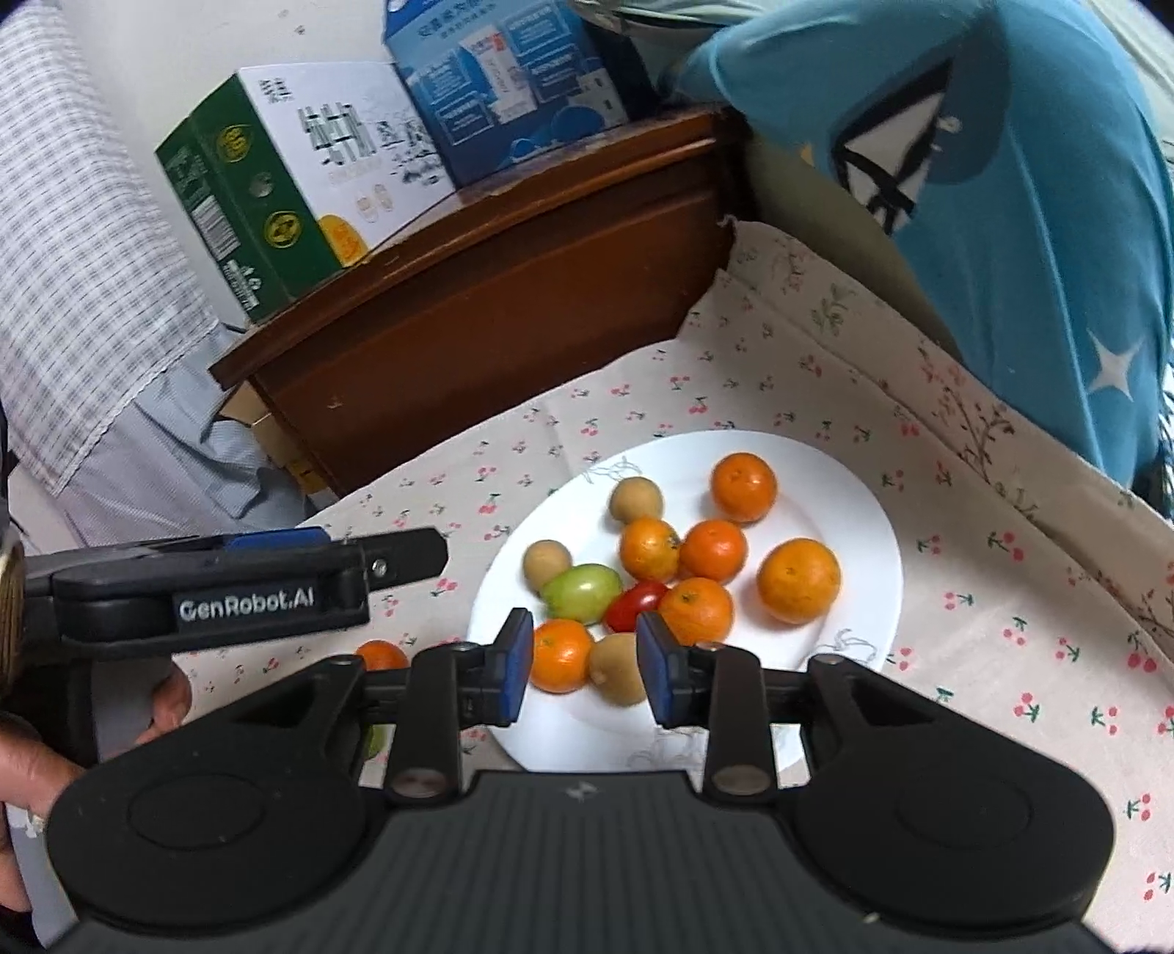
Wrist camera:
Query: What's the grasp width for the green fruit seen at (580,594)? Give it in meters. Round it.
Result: 0.04
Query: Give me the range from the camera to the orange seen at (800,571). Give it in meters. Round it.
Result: 0.20
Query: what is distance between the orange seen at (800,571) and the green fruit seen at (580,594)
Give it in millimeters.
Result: 98
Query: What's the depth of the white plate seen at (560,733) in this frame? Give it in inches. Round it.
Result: 8
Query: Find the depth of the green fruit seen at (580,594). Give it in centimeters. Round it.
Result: 24
